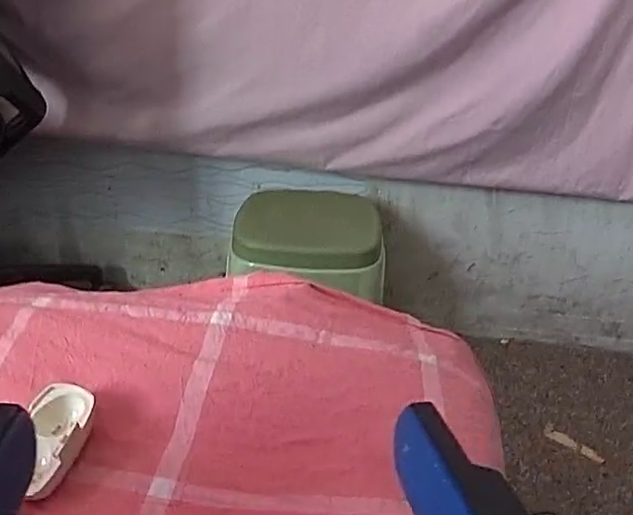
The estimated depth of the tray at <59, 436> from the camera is 19.6 cm.
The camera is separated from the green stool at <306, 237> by 84.3 cm.
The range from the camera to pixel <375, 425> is 22.7 cm.
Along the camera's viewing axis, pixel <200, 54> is 90.4 cm out.
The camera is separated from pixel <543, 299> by 107.6 cm.
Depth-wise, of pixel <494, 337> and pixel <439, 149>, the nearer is pixel <439, 149>.
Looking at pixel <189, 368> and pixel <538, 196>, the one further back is pixel <538, 196>.
